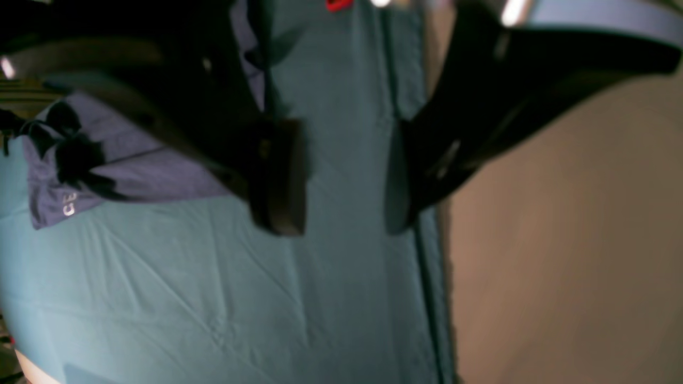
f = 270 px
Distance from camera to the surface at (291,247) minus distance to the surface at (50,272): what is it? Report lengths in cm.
approx. -27.6 cm
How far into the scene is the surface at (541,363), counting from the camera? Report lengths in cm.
approx. 24.1 cm
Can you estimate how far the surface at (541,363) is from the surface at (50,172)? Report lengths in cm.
approx. 79.1 cm
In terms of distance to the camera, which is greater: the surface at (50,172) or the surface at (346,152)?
the surface at (50,172)
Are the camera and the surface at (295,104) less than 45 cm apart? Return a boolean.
true
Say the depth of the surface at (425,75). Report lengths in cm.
approx. 25.2 cm
